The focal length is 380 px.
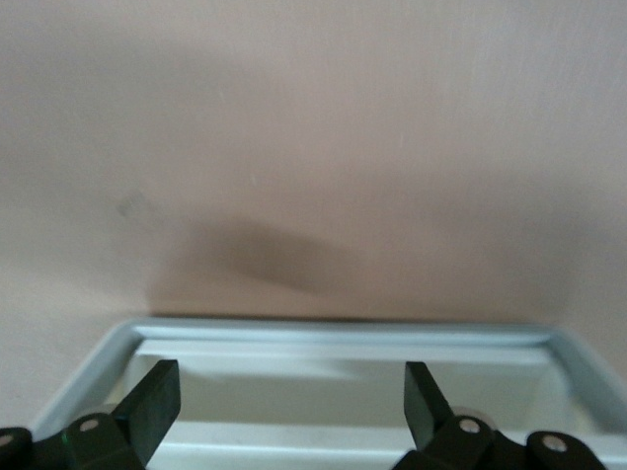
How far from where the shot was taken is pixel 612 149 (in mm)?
192

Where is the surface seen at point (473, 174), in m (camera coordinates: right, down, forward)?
(0.085, -0.032, 0.202)

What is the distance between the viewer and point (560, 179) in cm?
20.0

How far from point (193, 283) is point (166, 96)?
0.369ft

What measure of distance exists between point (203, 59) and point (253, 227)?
0.09m

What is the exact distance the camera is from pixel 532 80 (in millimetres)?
181

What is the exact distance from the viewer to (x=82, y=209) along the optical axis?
226 millimetres

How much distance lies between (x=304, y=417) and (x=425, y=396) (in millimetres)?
150

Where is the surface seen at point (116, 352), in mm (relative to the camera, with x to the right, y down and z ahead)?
(-116, 69, 223)

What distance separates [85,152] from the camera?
0.691ft

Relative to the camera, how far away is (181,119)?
0.655 ft

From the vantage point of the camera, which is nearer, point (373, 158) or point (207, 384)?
point (373, 158)

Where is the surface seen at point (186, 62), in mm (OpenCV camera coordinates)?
(-62, -84, 188)

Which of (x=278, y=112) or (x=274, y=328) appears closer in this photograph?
(x=278, y=112)

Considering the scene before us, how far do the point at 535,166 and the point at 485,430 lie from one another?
0.15m

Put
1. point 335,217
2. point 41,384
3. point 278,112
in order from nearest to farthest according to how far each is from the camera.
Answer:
1. point 278,112
2. point 335,217
3. point 41,384

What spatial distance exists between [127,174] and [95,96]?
4.2 cm

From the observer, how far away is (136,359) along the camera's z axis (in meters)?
0.23

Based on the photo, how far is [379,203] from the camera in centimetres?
21.2

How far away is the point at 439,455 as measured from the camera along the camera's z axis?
0.09 meters

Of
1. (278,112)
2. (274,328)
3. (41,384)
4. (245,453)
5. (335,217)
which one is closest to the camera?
(245,453)

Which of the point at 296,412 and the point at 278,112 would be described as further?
the point at 296,412

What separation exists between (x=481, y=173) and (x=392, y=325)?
108 mm
